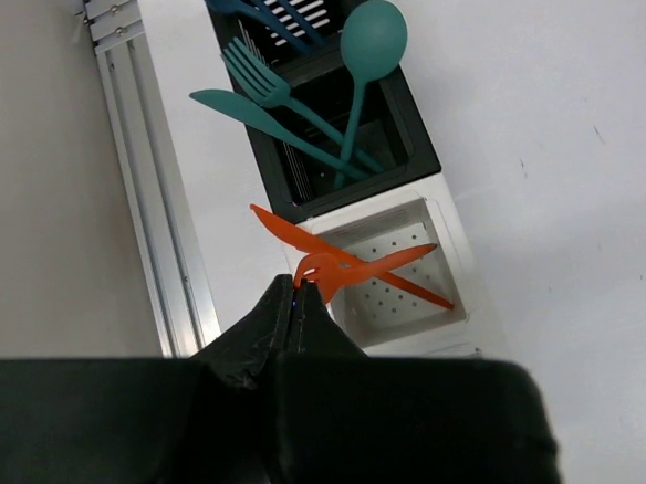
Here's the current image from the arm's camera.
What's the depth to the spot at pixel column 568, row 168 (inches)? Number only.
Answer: 14.3
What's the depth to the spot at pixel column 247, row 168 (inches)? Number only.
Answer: 16.6
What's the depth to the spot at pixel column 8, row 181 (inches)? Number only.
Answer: 13.7
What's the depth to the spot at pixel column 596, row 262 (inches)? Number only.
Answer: 13.8
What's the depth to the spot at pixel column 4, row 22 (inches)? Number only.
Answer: 15.8
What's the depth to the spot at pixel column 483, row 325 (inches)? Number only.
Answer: 9.6
